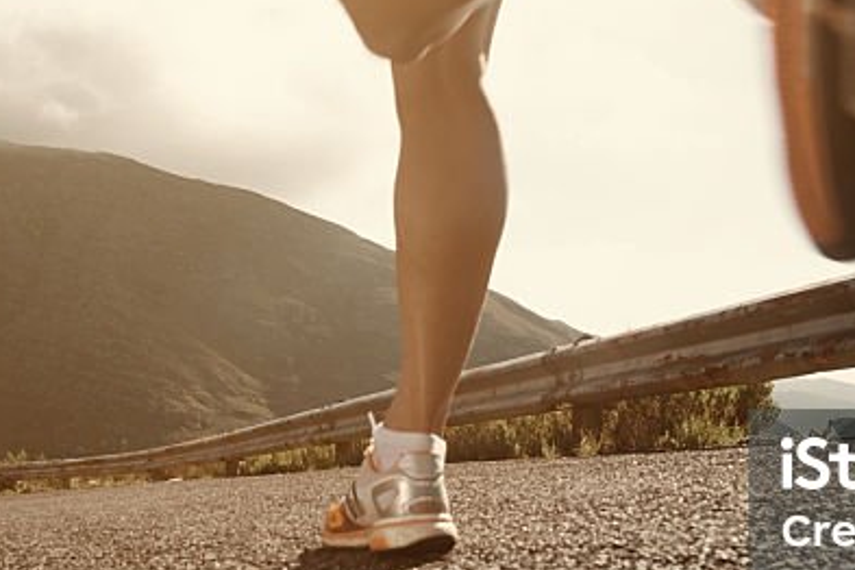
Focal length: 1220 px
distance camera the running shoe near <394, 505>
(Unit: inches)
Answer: The depth is 47.1 in.
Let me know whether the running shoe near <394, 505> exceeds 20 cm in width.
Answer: no
